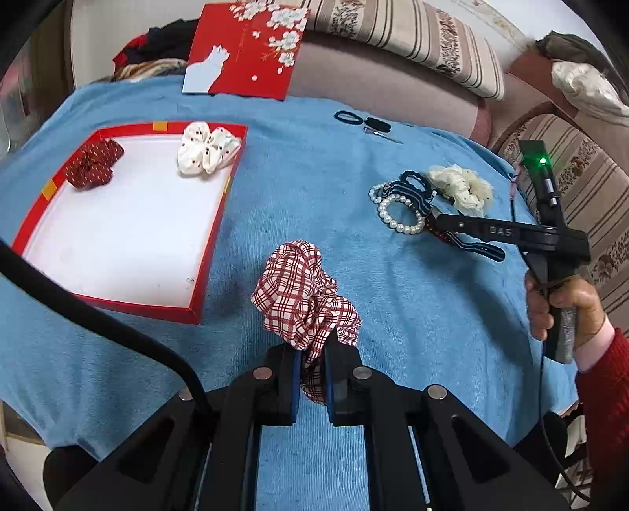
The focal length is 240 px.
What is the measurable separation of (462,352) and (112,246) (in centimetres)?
35.1

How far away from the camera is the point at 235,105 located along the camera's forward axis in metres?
0.364

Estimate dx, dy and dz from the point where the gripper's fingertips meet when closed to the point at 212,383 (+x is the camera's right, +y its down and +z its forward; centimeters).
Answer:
(-6.8, 4.7, 0.9)

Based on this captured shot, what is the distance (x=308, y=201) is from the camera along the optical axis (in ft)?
0.847

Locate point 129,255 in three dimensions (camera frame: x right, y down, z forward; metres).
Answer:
(-0.163, -0.007, 0.169)

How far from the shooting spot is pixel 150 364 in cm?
13.3

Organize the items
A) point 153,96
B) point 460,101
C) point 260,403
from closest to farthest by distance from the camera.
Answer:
point 260,403 < point 153,96 < point 460,101

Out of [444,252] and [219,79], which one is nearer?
[444,252]

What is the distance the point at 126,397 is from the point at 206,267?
121 mm

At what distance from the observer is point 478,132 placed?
20.54 inches

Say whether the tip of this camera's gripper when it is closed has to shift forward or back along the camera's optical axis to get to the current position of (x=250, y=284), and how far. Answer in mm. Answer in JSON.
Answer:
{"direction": "forward", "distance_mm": 58}

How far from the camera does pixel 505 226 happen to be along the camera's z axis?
0.157 meters

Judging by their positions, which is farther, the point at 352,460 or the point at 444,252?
the point at 444,252

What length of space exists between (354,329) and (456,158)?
0.533 meters

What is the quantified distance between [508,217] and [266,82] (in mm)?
570

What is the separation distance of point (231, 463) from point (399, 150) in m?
0.465

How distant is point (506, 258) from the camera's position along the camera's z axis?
0.295m

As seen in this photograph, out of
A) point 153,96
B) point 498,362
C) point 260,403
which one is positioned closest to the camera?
point 260,403

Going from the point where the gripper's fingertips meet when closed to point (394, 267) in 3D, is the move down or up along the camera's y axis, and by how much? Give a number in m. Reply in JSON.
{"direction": "up", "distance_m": 0.030}

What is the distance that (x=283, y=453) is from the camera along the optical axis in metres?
0.125

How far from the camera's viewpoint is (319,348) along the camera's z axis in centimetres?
9.9

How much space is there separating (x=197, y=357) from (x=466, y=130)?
0.793m

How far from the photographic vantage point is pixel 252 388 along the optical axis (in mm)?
72

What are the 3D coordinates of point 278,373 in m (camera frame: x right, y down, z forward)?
(-0.013, 0.040, 0.081)

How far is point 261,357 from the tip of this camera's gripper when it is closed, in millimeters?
56

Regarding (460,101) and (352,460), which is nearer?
(352,460)

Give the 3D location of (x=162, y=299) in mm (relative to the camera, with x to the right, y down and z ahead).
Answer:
(-118, 28, 161)
